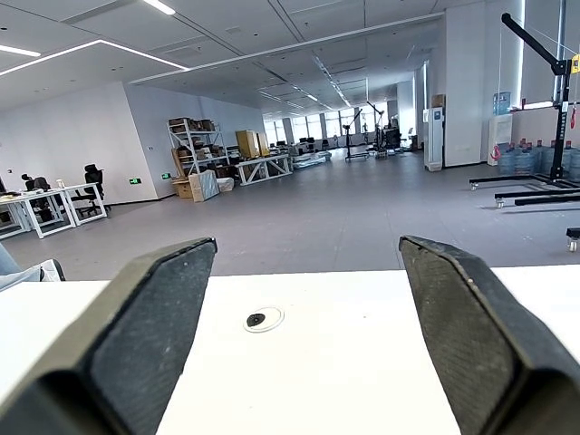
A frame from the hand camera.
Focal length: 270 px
Tell me how far into the scene the surface at (152, 304) sits, measured from the camera. Use millimetres. -> The camera is 64 mm from the surface at (152, 304).
Looking at this photo, is the surface at (120, 301) or the surface at (274, 407) farther from where the picture was taken? -> The surface at (274, 407) is the farther one.
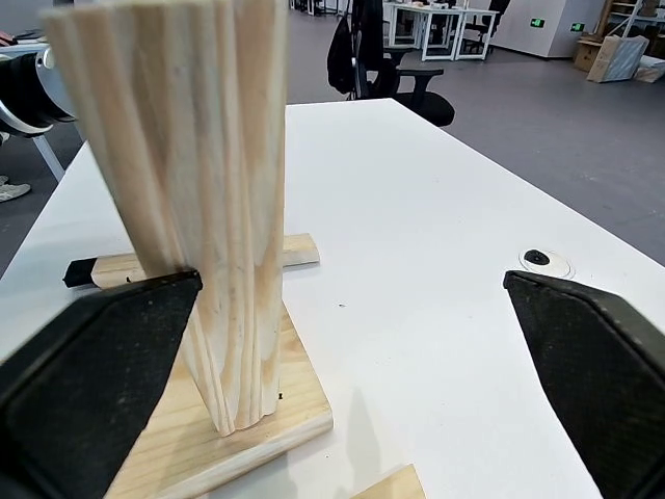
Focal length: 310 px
Tell me how far into the scene the surface at (121, 32) sits, measured from the camera. Use millimetres. -> The camera is 66 mm from the surface at (121, 32).
Looking at this photo, is the surface at (109, 150) or the surface at (328, 454) farther from where the picture was taken? -> The surface at (328, 454) is the farther one.
